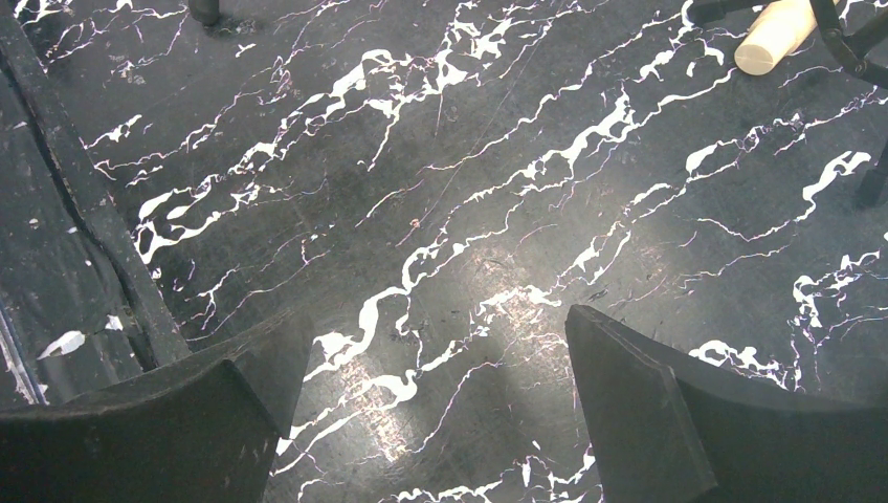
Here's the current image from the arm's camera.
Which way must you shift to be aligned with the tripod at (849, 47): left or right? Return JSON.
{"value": "right"}
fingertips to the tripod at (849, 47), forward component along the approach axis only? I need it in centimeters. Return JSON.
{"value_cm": 19.5}
